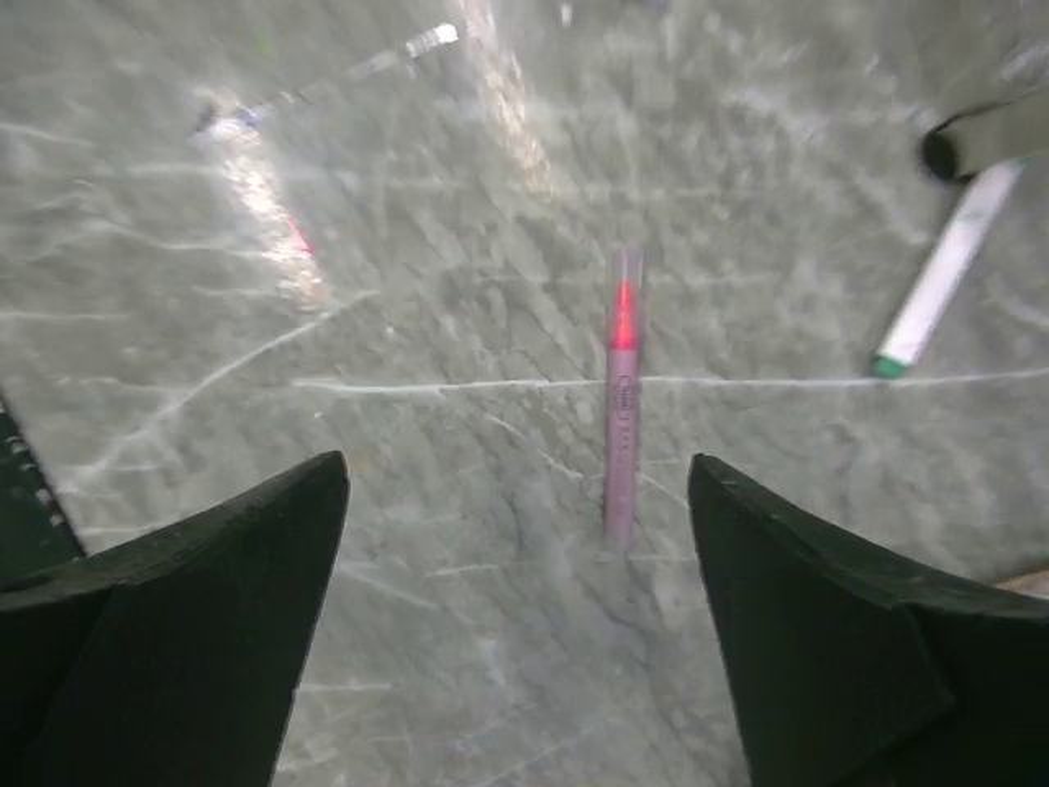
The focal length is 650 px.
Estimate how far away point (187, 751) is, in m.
0.086
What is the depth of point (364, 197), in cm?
24.4
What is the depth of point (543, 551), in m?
0.266
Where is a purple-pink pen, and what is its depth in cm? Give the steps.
Location: (625, 269)
Edge pixels: (620, 548), (626, 251)
Apparent span = √((626 − 620)² + (548 − 251)²) = 297 px
Real span ≈ 12.1 cm
Distance = focal length × real span ÷ apparent span = 650 × 12.1 ÷ 297 = 26.5 cm
